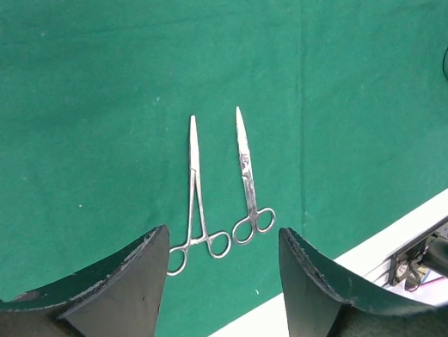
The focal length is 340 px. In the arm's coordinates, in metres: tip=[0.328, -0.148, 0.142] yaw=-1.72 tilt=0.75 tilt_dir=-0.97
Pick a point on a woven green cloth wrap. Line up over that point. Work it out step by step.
Woven green cloth wrap: at (88, 78)
Spot straight below the gripper: (133, 160)
Error right in the image ~ -0.023 m
Error up in the image ~ 0.059 m
Image right, in the arm's axes = (cos(yaw), sin(yaw)) = (cos(-1.72), sin(-1.72)) = (-0.149, -0.989)
Image up, in the arm's axes = (-sin(yaw), cos(yaw)) = (0.989, -0.149)
Move = error right * image right + error up * image up = -0.023 * (-0.149, -0.989) + 0.059 * (0.989, -0.149) = (0.062, 0.014) m
Goal = tip + move = (0.328, -0.148) + (0.062, 0.014) = (0.390, -0.134) m
Distance to move = sqrt(0.062**2 + 0.014**2) = 0.064 m
Lined up before the move (within 0.02 m)? 0.064 >= 0.02, so no
